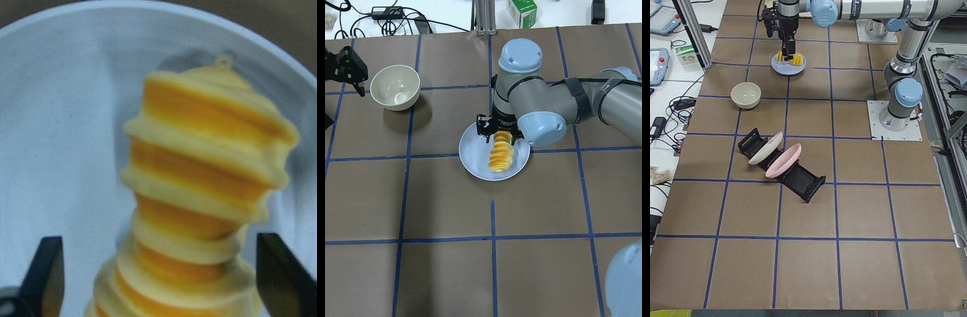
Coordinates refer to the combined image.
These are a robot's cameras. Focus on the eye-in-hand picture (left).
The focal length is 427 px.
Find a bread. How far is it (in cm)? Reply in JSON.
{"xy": [208, 153], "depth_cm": 14.1}
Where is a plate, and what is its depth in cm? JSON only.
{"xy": [15, 153], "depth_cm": 19.6}
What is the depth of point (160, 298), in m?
0.147
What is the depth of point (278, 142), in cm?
14.5
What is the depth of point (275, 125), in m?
0.143
